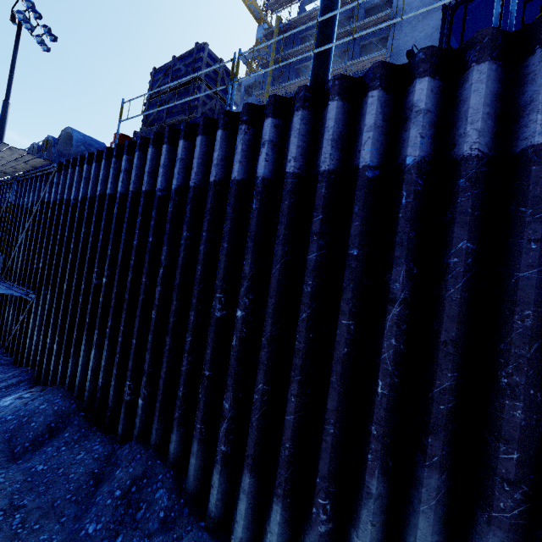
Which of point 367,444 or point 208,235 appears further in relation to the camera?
point 208,235

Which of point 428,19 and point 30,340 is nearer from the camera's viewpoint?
point 30,340

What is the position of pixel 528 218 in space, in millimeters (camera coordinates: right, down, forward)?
(2195, -452, 2314)

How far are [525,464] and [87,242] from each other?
8.61 metres

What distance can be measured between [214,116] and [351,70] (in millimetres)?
29493

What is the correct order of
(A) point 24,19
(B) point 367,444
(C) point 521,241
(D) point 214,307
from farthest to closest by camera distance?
(A) point 24,19
(D) point 214,307
(B) point 367,444
(C) point 521,241

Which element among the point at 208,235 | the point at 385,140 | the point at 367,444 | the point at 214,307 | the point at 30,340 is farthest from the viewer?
the point at 30,340

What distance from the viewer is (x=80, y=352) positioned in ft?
21.7

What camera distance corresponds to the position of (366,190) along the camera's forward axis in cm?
311

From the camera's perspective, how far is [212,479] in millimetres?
3922

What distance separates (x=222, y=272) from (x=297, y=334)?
5.08ft

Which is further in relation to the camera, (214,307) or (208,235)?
(208,235)

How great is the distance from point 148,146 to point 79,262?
3515 mm

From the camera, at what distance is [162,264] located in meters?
5.02

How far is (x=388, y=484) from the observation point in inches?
108

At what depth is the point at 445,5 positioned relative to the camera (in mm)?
6281

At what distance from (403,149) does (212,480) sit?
16.3 ft

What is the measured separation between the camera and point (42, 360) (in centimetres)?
769

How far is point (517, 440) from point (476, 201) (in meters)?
2.07

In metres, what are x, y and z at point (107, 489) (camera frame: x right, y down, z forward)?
(-2.50, 3.34, 4.15)

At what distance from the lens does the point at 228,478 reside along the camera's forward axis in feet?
12.6

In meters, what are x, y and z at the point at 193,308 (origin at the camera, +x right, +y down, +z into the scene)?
(-1.27, 0.62, 4.44)

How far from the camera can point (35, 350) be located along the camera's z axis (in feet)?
26.1
